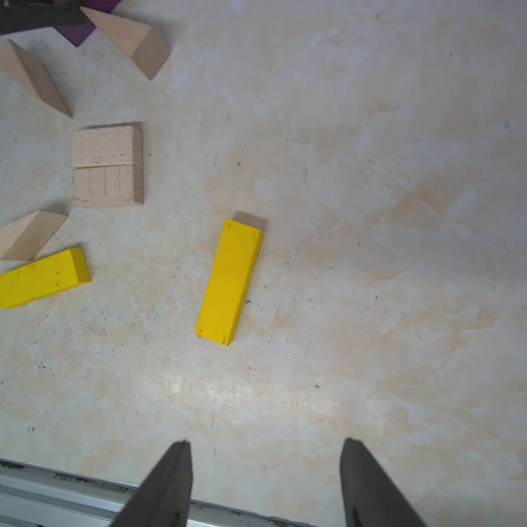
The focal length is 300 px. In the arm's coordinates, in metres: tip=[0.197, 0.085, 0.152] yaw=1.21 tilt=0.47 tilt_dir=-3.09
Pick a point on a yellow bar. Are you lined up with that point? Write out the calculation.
Yellow bar: at (41, 278)
Spot straight below the gripper: (306, 334)
Gap right in the picture ≈ -0.234 m
Gap up in the picture ≈ 0.038 m
Picture right, in the arm's axes = (cos(yaw), sin(yaw)) = (cos(1.21), sin(1.21)) = (0.353, 0.936)
Picture up, in the arm's axes = (-sin(yaw), cos(yaw)) = (-0.936, 0.353)
Move = gap right × picture right + gap up × picture up = -0.234 × (0.353, 0.936) + 0.038 × (-0.936, 0.353) = (-0.118, -0.206) m
Goal = tip + move = (0.197, 0.085) + (-0.118, -0.206) = (0.079, -0.121) m
Distance to move = √((-0.118)² + (-0.206)²) = 0.237 m
Lined up (within 0.02 m)? 0.237 ≥ 0.02, so no
